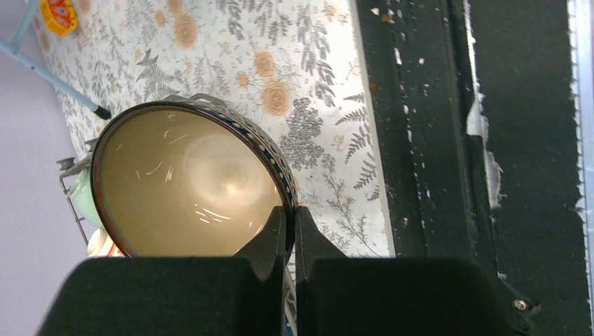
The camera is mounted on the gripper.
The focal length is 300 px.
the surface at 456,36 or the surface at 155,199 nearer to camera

surface at 155,199

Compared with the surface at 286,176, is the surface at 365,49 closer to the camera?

Nope

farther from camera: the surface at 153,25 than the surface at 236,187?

Yep

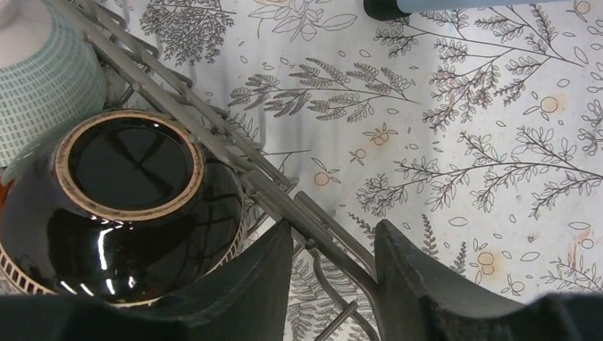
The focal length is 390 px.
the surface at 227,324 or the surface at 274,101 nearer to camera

surface at 227,324

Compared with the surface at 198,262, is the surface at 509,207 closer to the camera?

Nope

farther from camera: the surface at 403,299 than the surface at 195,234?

Nope

